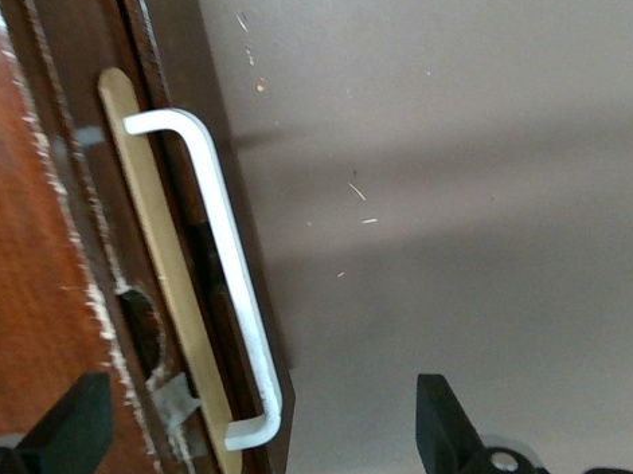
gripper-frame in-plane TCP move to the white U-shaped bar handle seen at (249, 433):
Left: 0.5 in, down: 2.2 in
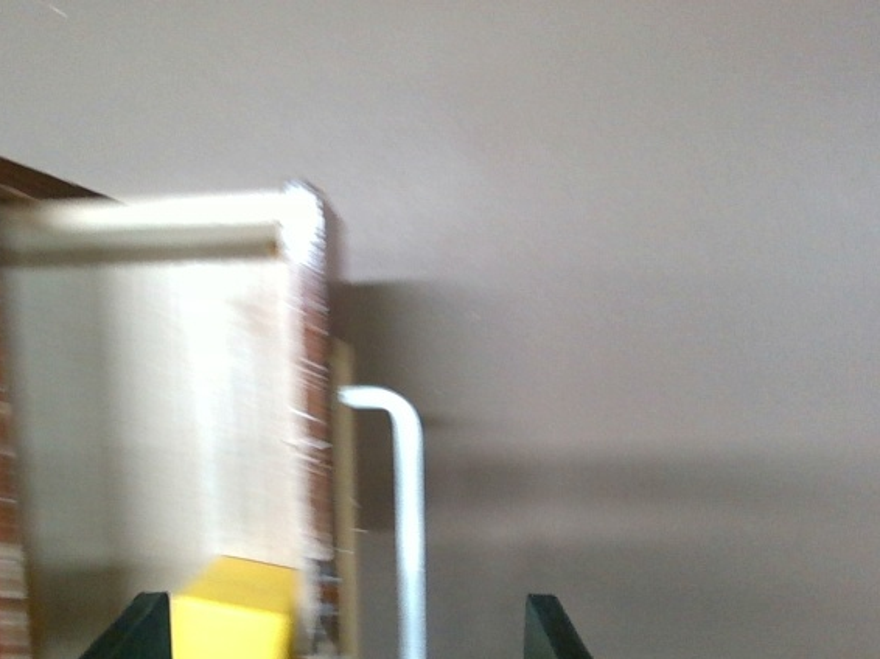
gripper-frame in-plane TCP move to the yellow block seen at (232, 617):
Left: 2.1 in, down: 1.7 in
